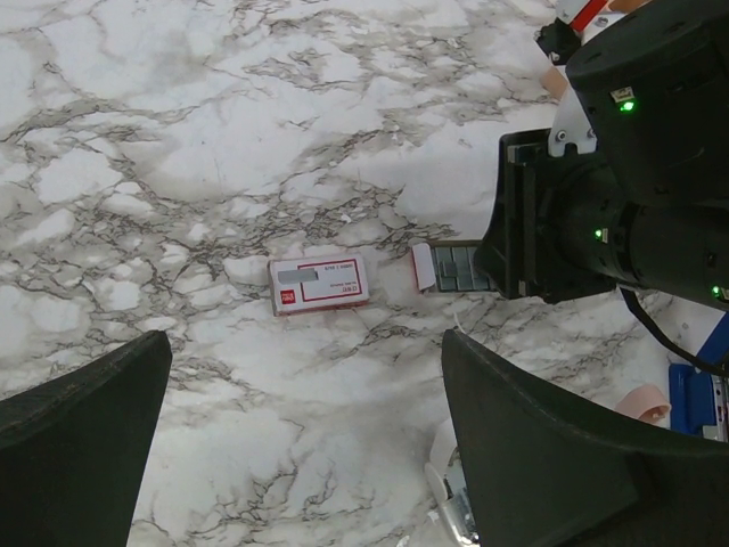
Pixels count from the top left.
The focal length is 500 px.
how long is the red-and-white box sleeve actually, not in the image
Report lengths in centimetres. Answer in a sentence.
That's around 6.7 cm.

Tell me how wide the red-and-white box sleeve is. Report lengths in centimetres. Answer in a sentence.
That'd be about 3.7 cm.

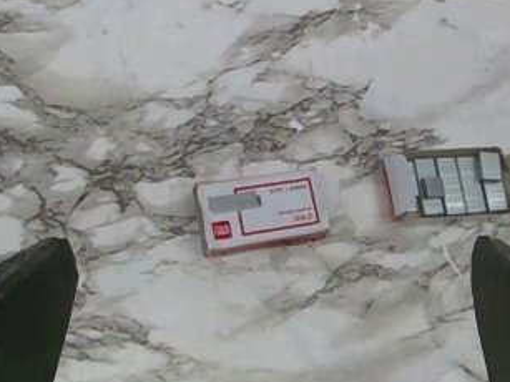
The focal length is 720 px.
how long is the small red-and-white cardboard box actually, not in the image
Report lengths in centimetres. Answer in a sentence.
That's around 6.6 cm.

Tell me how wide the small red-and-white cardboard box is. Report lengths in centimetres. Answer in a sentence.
That'd be about 3.7 cm.

